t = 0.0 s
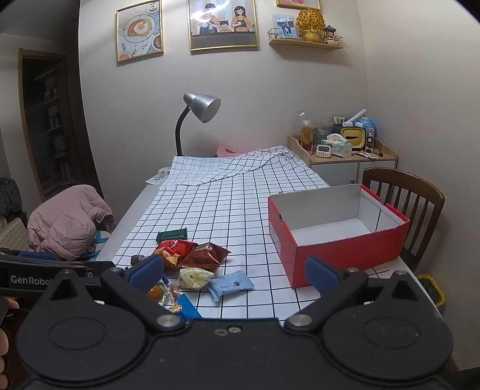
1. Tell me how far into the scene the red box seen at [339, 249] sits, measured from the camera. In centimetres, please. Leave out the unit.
37.1
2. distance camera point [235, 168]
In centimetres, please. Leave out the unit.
109.1
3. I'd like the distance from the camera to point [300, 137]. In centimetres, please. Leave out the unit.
116.3
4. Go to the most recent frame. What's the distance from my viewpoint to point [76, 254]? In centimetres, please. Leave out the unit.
89.2
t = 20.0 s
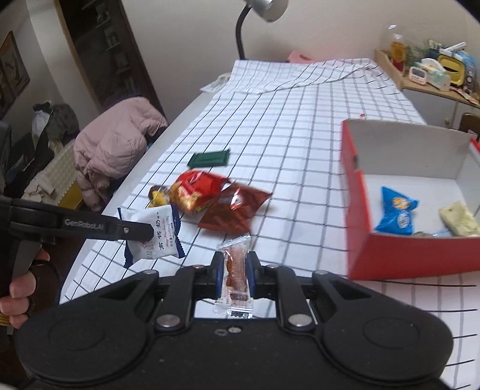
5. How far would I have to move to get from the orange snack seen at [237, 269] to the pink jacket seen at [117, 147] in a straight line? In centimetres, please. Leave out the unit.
101.8
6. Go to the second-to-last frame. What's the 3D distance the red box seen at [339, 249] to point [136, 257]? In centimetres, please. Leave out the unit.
45.1
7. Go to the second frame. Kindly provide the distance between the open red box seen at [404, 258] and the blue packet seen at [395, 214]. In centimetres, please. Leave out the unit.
9.1
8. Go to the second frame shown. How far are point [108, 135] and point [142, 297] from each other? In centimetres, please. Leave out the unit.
113.2
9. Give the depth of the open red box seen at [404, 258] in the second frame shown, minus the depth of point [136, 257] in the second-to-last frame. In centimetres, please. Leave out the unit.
-31.4
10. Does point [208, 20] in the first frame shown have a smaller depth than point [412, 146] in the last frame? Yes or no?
no
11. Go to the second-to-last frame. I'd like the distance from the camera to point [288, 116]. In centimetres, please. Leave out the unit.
125.6
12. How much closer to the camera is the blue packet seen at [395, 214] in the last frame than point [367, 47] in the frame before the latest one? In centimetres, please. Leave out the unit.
76.8
